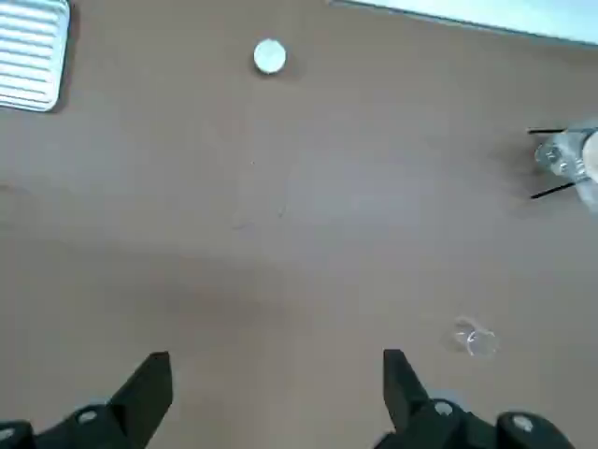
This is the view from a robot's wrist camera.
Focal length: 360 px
By my estimate, the point at (x=52, y=79) is 62.3 cm from the camera.
The camera sees the point at (x=42, y=430) at a depth of 63.5 cm.
distance from the point at (x=426, y=172) to the point at (x=389, y=288) is roughly 21.6 cm
The camera sees the point at (x=389, y=288) at a depth of 64.2 cm.
Relative to the camera, the point at (x=426, y=172) sits at a depth of 64.1 cm.
A string stretched from the point at (x=42, y=430) to the point at (x=545, y=94) would measure 107.5 cm.
